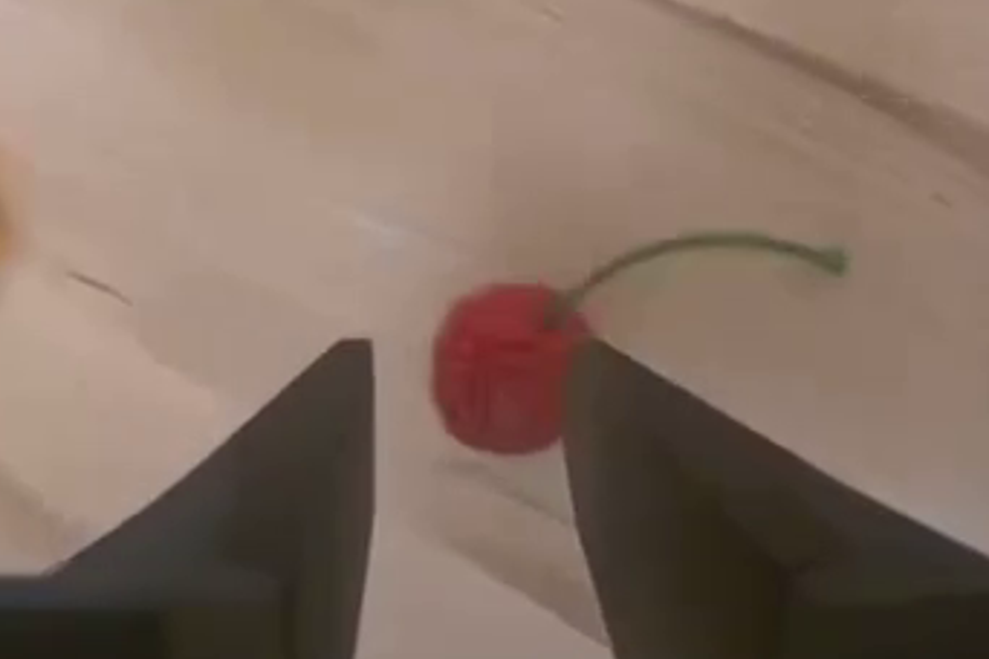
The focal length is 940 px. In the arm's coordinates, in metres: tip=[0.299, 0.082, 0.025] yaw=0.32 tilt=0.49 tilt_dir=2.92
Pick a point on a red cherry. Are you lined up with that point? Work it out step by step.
Red cherry: pixel (510, 333)
Spot straight below the gripper: (559, 308)
Offset right in the picture ~ -0.006 m
Offset up in the picture ~ -0.003 m
Picture right, in the arm's axes = (cos(yaw), sin(yaw)) = (cos(0.32), sin(0.32)) = (0.949, 0.315)
Picture up, in the arm's axes = (-sin(yaw), cos(yaw)) = (-0.315, 0.949)
Move = offset right * picture right + offset up * picture up = -0.006 * (0.949, 0.315) + (-0.003) * (-0.315, 0.949) = (-0.005, -0.005) m
New position = tip + move = (0.299, 0.082) + (-0.005, -0.005) = (0.294, 0.077) m
Length of the move = sqrt((-0.005)**2 + (-0.005)**2) = 0.007 m
Lined up (within 0.02 m)? 0.007 < 0.02, so yes
